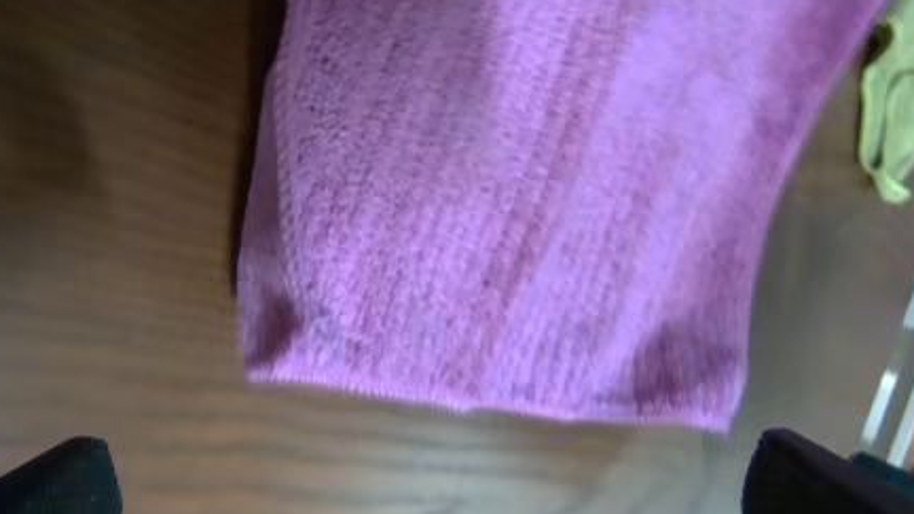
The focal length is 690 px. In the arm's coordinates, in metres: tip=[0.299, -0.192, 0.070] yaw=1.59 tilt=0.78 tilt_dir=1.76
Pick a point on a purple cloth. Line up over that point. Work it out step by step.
Purple cloth: at (585, 9)
Spot straight below the gripper: (158, 289)
Gap right in the picture ≈ 0.139 m
Gap up in the picture ≈ 0.055 m
Picture right, in the arm's axes = (cos(yaw), sin(yaw)) = (cos(1.59), sin(1.59)) = (-0.019, 1.000)
Picture up, in the arm's axes = (-sin(yaw), cos(yaw)) = (-1.000, -0.019)
Move = gap right × picture right + gap up × picture up = 0.139 × (-0.019, 1.000) + 0.055 × (-1.000, -0.019) = (-0.058, 0.138) m
Goal = tip + move = (0.299, -0.192) + (-0.058, 0.138) = (0.241, -0.054) m
Length of the move = √((-0.058)² + 0.138²) = 0.150 m
Lined up before moving (within 0.02 m)? 0.150 ≥ 0.02, so no
